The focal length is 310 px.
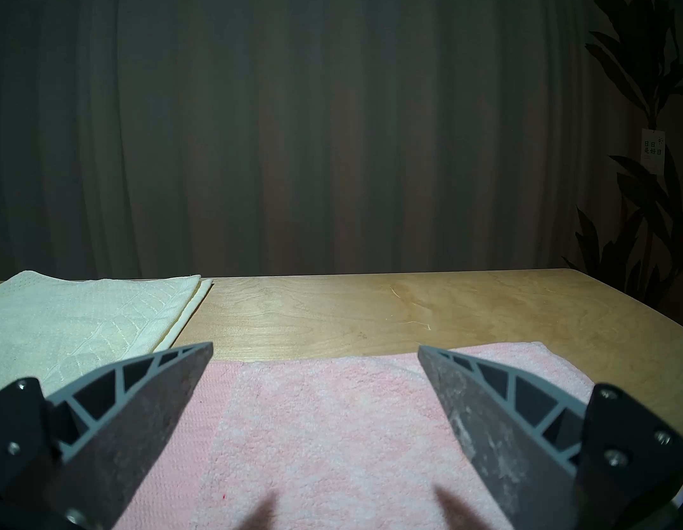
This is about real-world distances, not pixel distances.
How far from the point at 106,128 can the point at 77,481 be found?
1188mm

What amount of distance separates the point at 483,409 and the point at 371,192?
3.091ft

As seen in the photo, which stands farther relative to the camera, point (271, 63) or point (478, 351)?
point (271, 63)

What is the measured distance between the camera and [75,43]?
755 millimetres

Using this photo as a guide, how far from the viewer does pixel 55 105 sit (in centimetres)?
80.5

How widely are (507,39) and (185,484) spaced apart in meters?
1.252

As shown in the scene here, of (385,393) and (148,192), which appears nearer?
(385,393)

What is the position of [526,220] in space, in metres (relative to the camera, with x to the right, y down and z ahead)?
(0.632, -0.149, 1.030)

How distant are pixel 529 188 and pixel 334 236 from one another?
0.667m

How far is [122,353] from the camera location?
24.9cm

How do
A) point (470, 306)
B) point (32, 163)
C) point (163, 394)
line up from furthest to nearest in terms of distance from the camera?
point (32, 163) → point (470, 306) → point (163, 394)

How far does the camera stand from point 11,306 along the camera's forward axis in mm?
308

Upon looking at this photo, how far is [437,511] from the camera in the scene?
0.455ft

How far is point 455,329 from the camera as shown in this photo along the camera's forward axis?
12.95 inches

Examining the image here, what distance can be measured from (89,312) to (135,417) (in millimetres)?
349

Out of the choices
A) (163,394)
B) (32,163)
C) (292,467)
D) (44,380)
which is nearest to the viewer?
(163,394)

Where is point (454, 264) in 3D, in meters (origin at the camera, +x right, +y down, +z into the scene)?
(0.389, -0.001, 1.063)

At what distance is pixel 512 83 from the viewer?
0.900 meters

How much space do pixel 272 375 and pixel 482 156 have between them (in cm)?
98.3

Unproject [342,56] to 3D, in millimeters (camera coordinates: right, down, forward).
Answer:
(9, -613, 855)

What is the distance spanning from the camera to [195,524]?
0.409 ft

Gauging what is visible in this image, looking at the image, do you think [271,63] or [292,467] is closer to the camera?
[292,467]

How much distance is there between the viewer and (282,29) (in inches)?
32.39
